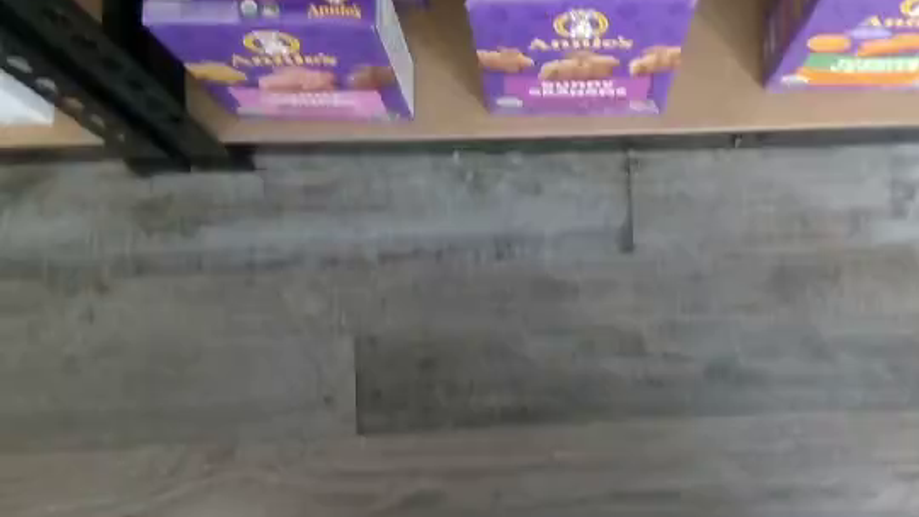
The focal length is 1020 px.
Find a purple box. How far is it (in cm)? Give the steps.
Pixel: (581, 28)
Opposite edges: (473, 28), (688, 28)
Apparent size = 688 - 473 = 215 px
Physical size ≈ 13.7 cm
Distance = focal length * physical size / apparent size = 1020 * 13.7 / 215 = 65.0 cm
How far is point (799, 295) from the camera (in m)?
0.870
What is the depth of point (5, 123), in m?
0.804
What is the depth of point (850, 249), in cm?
87.6
